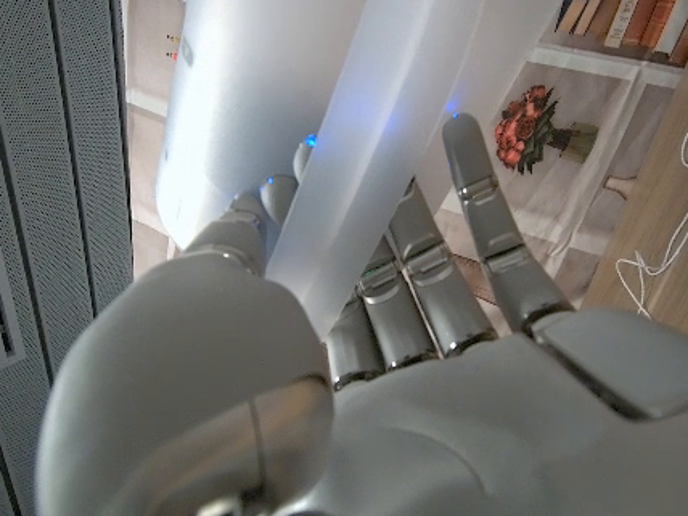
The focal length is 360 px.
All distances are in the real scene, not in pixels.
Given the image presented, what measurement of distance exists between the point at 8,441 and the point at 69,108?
3.511 feet

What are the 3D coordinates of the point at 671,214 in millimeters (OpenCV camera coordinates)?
(299, -36, 318)

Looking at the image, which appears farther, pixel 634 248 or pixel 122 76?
pixel 122 76

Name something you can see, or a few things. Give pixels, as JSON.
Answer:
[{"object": "string", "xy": [685, 151]}]

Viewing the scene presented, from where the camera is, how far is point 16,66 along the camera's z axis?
1.098 meters

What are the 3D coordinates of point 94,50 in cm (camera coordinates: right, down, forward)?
(-84.6, -64.4, 127.0)

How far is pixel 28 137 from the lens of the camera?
115.0cm

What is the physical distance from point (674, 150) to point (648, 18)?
14.7 centimetres

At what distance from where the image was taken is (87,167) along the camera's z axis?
1.312 meters

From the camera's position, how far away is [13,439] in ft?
4.173

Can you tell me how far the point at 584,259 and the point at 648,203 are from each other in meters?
0.110

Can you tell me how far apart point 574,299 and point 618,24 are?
0.306 metres

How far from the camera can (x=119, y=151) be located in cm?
139.3

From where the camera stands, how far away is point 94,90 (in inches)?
50.71

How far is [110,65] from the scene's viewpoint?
4.323 ft

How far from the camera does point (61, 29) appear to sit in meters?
1.181

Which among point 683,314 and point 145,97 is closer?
point 683,314

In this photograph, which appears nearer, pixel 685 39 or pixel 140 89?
pixel 685 39
